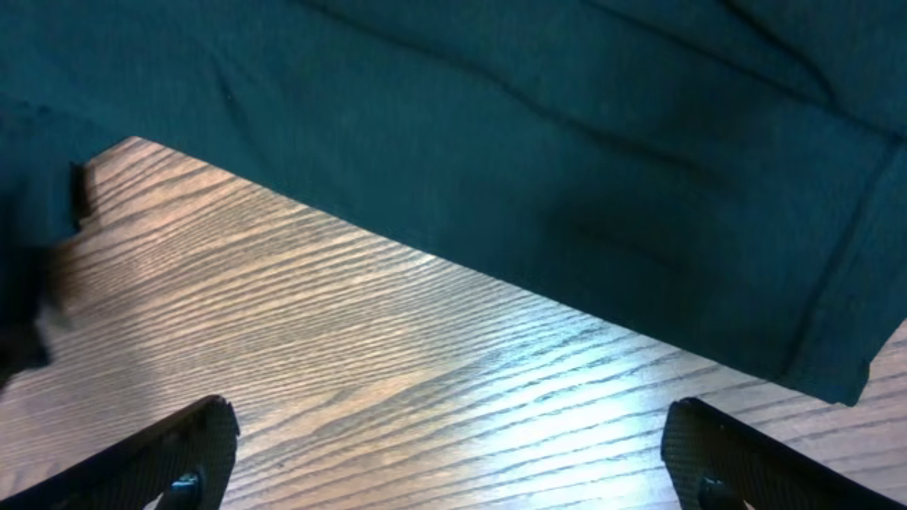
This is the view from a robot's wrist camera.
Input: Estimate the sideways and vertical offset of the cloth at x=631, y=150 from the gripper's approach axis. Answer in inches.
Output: 2.6 inches to the right, 1.4 inches up
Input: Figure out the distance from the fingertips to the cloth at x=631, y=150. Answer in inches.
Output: 4.8 inches
